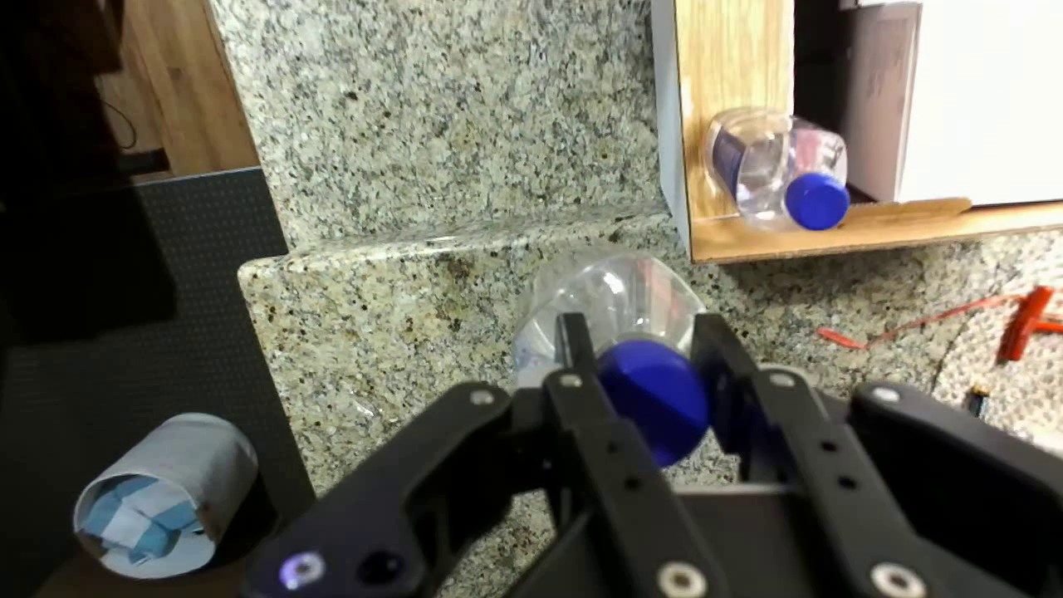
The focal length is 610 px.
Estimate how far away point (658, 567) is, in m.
0.07
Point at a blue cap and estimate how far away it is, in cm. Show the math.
Position in the image: (655, 398)
Opposite edges: (619, 342), (697, 446)
Size in pixels = sqrt((697 - 619)^2 + (446 - 342)^2) = 130 px
True size ≈ 3.1 cm
Depth = focal length * true size / size in pixels = 610 * 3.1 / 130 = 14.5 cm
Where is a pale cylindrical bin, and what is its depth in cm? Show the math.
Position in the image: (200, 460)
Opposite edges: (130, 450), (215, 554)
Size in pixels = sqrt((215 - 130)^2 + (554 - 450)^2) = 134 px
True size ≈ 35.4 cm
Depth = focal length * true size / size in pixels = 610 * 35.4 / 134 = 161.1 cm
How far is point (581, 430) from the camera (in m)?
0.10
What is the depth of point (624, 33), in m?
0.63
